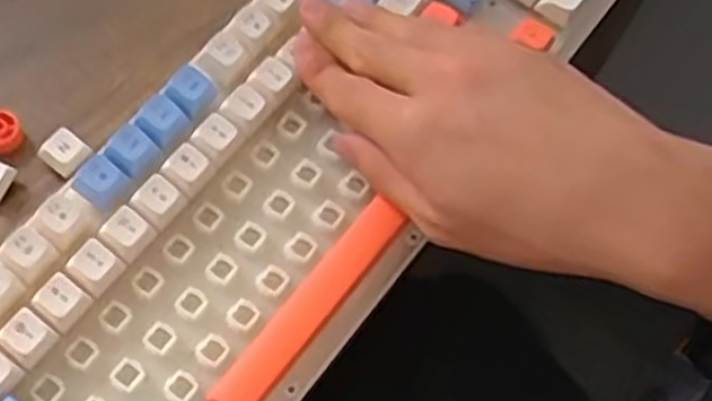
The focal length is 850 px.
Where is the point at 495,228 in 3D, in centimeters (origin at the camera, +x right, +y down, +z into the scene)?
(4.8, 1.0, 31.2)

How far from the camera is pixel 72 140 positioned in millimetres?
369

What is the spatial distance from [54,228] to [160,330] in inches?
2.29

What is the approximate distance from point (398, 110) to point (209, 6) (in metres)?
0.153

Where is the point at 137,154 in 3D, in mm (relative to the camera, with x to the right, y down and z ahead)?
(-91, -19, 343)

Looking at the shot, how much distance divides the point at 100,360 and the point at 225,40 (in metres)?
0.150

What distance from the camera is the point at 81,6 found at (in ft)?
1.367

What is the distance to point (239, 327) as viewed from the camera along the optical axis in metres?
0.331

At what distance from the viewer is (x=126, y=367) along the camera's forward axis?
1.030 feet

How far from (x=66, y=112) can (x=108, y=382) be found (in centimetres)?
14.0

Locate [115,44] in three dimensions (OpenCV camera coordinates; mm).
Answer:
(-119, -77, 410)

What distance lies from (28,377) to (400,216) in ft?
0.521

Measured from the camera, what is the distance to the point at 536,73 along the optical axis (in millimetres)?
321

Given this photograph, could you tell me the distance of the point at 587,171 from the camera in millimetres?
298

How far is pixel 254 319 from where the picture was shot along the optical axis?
0.333 meters

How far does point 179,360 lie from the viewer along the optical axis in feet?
1.056

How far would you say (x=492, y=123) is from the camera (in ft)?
1.014

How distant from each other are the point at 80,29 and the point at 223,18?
0.074 metres
